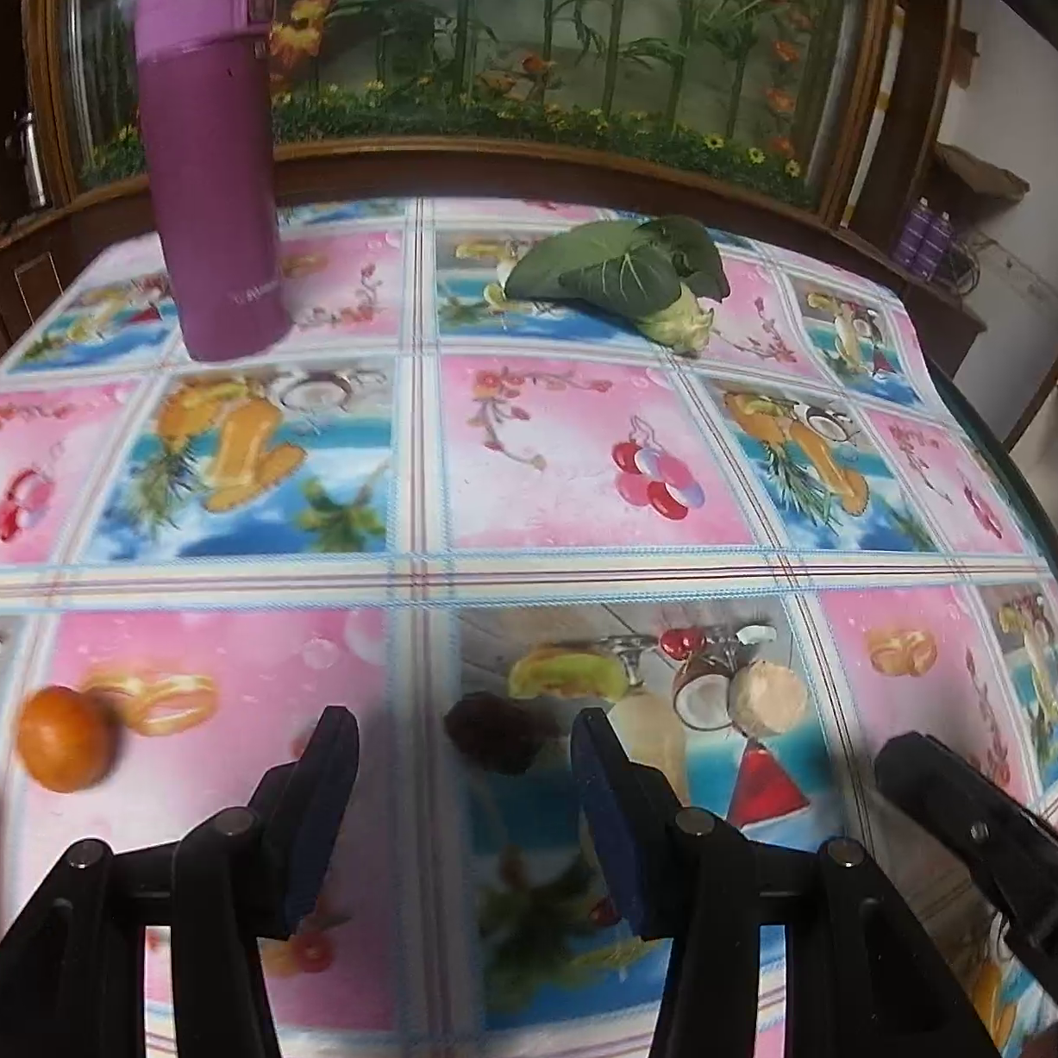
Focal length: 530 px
gripper opening for the dark wrinkled dried fruit at 496,731: 1.1 inches.
the tall purple bottle at 194,214 to the dark wrinkled dried fruit at 496,731 dist: 9.9 inches.
the dark wrinkled dried fruit at 496,731 z-depth: 5.8 inches.
